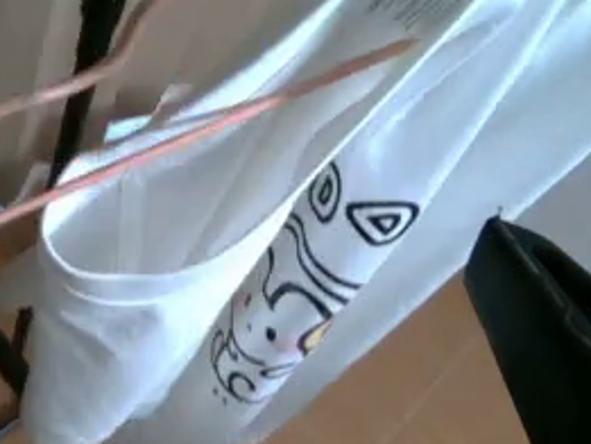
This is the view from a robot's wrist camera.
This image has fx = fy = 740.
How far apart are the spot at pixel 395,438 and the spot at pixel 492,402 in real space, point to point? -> Approx. 0.25 metres.
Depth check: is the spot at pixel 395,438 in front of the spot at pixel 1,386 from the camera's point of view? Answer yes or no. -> No.
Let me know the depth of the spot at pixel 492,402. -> Approx. 1.54 metres.
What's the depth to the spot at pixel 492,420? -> Approx. 1.52 metres.
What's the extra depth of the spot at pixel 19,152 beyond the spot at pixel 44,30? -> Approx. 0.22 metres.
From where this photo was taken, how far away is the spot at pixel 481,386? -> Approx. 1.55 metres.
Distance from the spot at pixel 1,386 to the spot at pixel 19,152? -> Approx. 0.41 metres.
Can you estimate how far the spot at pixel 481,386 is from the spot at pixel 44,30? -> Approx. 1.09 metres.
